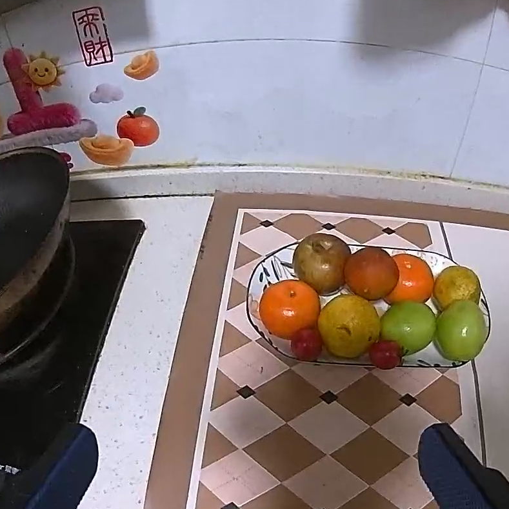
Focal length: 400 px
On which side should I place a label so it sits over the yellow fruit near (348, 322), left or right? right
Which image half, right or left, should the arm drop a lid in so it is on the other side from the yellow fruit near (348, 322)? left
